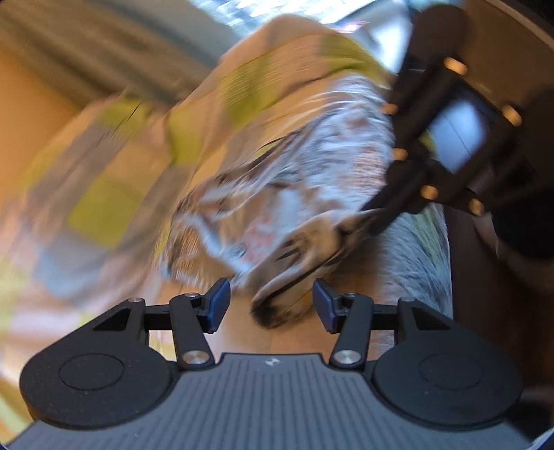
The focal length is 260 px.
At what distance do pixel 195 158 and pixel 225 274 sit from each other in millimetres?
530

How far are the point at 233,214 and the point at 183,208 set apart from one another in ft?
0.605

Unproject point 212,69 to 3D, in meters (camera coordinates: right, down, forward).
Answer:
(-0.179, -0.452, 0.660)

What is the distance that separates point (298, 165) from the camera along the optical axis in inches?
11.80

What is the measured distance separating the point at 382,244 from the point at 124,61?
2.889ft

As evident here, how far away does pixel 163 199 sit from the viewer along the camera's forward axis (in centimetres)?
67.7

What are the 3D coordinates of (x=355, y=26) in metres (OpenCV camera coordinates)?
(0.657, -1.545, 1.534)

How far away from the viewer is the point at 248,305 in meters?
0.241

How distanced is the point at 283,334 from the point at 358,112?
0.895 ft

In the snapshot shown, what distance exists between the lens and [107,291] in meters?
0.462

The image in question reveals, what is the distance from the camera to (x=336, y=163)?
269 millimetres

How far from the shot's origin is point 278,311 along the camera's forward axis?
0.619ft

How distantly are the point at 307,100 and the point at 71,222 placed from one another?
22.57 inches

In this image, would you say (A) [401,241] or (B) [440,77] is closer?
(B) [440,77]

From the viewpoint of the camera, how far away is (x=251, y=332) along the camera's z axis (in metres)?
0.217

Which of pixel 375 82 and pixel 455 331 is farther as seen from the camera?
pixel 375 82

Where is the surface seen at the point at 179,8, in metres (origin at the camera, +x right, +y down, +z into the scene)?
(-0.260, -0.602, 0.507)

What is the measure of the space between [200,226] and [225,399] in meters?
0.348

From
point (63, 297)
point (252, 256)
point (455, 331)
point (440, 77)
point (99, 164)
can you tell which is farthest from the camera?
point (99, 164)

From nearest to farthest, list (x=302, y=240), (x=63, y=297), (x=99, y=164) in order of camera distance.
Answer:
(x=302, y=240)
(x=63, y=297)
(x=99, y=164)

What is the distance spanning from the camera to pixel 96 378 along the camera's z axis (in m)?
0.043

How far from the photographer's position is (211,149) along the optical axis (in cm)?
67.5

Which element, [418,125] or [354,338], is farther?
[418,125]
